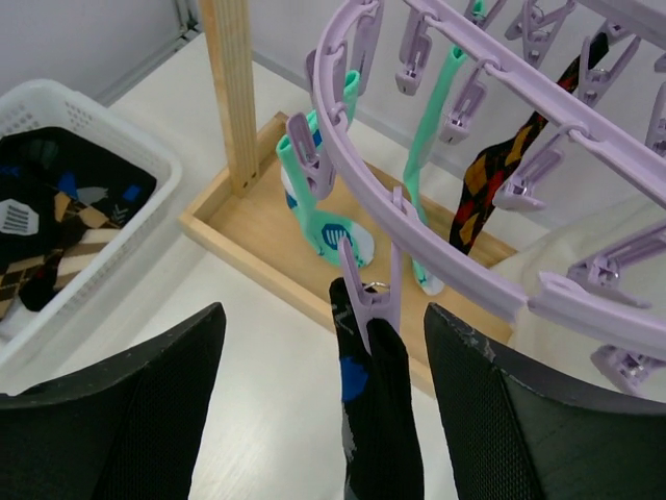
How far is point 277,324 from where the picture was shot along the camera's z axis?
1.817 feet

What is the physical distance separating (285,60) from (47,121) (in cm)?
39.8

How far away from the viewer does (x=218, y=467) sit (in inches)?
18.73

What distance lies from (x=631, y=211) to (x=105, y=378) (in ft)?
1.632

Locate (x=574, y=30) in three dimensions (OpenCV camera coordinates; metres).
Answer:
(0.271, -0.250, 0.452)

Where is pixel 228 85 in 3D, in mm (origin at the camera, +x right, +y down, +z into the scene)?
(-109, -175, 424)

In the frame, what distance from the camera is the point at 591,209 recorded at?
62.4cm

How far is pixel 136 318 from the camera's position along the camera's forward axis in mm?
535

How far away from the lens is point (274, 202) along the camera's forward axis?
626mm

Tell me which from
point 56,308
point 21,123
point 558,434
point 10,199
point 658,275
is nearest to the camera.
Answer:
point 558,434

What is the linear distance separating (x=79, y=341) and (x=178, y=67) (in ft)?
1.609

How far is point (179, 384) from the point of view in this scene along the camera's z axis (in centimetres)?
10.2

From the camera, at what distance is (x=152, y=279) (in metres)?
0.559

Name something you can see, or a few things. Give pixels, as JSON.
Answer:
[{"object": "brown-orange argyle sock", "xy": [486, 178]}, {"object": "black sock", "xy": [380, 417]}, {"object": "lavender clip", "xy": [364, 302]}]

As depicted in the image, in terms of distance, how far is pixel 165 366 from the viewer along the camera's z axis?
0.094m

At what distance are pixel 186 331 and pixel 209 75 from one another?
2.360 feet

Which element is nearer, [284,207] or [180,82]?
[284,207]

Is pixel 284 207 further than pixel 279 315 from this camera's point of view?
Yes
